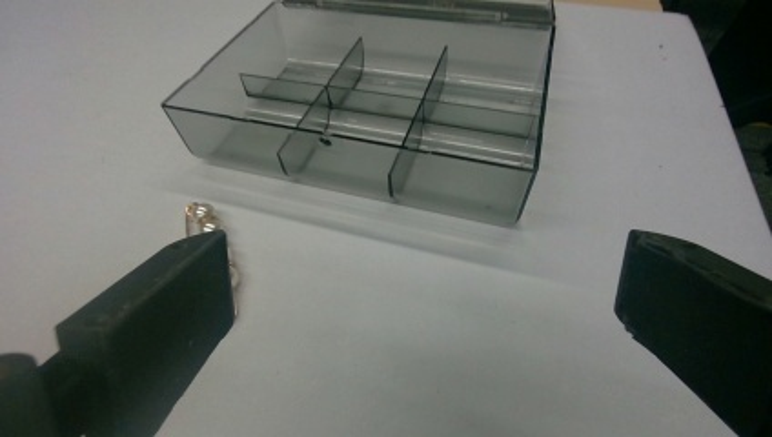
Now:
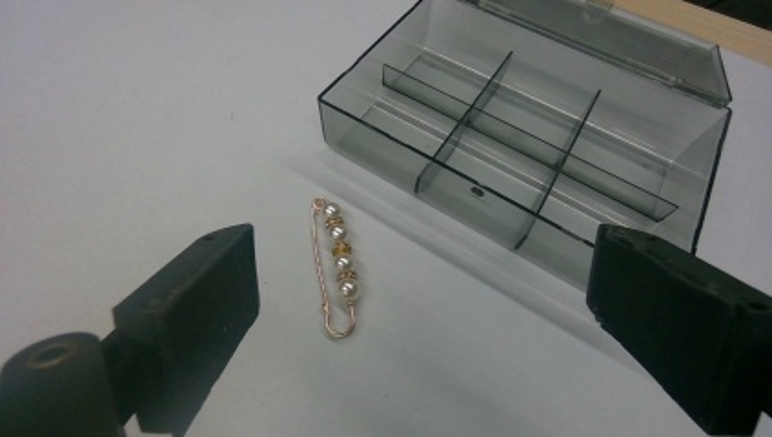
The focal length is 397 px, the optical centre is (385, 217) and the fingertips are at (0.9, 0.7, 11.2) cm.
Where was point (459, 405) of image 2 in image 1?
[360, 358]
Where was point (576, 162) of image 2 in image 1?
[440, 110]
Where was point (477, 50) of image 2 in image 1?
[335, 50]
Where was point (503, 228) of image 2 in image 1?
[380, 183]
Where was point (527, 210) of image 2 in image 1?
[389, 145]
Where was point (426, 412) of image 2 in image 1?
[325, 375]
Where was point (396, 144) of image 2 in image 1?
[251, 124]
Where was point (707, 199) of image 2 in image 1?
[544, 103]
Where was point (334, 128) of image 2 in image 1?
[195, 135]
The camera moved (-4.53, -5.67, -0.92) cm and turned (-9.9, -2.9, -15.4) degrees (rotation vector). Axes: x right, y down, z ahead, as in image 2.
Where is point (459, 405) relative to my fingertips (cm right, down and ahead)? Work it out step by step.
In image 1: (360, 358)
Lens distortion: small
With the camera's turn undone = (360, 358) rotated by (9.9, 2.9, 15.4) degrees = (355, 277)
Shift in y = 277 − 405 = -128 px
Pixels from centre = 277 − 217 = 60 px
Depth = (focal length × move down − pixels from centre × move ahead) / shift = (397 × (-5.67) − 60 × (-0.92)) / (-128) = (-2250.99 − (-55.2)) / (-128) = -2195.79 / (-128) = 17.2 cm
Right of the camera = (x − centre x) × depth / focal length = (459 − 385) × 17.2 / 397 = 3.2 cm
Down from the camera = (y − centre y) × depth / focal length = (405 − 217) × 17.2 / 397 = 8.1 cm
Offset = (right, down, depth) − fingertips = (3.2, 8.1, 17.2) − (0.9, 0.7, 11.2) = (2.3, 7.4, 6.0) cm
Between the fingers? no
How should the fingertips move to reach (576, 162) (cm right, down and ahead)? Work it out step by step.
In image 1: (440, 110)
Lens distortion: small
With the camera's turn undone = (440, 110) rotated by (9.9, 2.9, 15.4) degrees = (503, 55)
Shift in y = 55 − 162 = -107 px
Pixels from centre = 55 − 217 = -162 px
Depth = (focal length × move down − pixels from centre × move ahead) / shift = (397 × (-5.67) − (-162) × (-0.92)) / (-107) = (-2250.99 − 149.04) / (-107) = -2400.03 / (-107) = 22.4 cm
Right of the camera = (x − centre x) × depth / focal length = (576 − 385) × 22.4 / 397 = 10.8 cm
Down from the camera = (y − centre y) × depth / focal length = (162 − 217) × 22.4 / 397 = -3.1 cm
Offset = (right, down, depth) − fingertips = (10.8, -3.1, 22.4) − (0.9, 0.7, 11.2) = (9.9, -3.8, 11.2) cm
Between the fingers? no
